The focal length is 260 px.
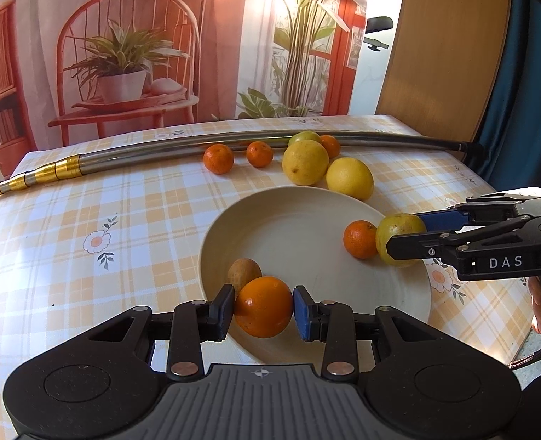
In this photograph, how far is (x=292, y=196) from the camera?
27.2 centimetres

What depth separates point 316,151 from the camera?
300 millimetres

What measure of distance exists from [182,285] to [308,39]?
2.449 ft

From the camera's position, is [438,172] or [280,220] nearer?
[280,220]

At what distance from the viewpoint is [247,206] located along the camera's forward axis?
24.8 cm

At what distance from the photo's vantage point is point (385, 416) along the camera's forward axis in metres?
0.040

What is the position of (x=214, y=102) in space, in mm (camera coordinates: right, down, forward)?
(-160, -343, 711)

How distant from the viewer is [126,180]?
0.296 metres

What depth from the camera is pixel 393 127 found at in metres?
0.582

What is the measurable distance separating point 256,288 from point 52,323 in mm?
175

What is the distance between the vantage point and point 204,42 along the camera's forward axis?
0.574 meters

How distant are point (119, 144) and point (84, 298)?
291 millimetres

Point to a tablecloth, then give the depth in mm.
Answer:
(90,208), 252 mm

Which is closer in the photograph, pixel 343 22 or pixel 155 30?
pixel 155 30

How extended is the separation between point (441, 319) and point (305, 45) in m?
0.753

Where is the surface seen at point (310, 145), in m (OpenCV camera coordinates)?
(0.047, -0.088, 0.302)

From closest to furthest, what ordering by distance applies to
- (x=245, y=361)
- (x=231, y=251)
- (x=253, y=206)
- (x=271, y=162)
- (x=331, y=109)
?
1. (x=245, y=361)
2. (x=231, y=251)
3. (x=253, y=206)
4. (x=271, y=162)
5. (x=331, y=109)

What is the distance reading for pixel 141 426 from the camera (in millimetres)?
36
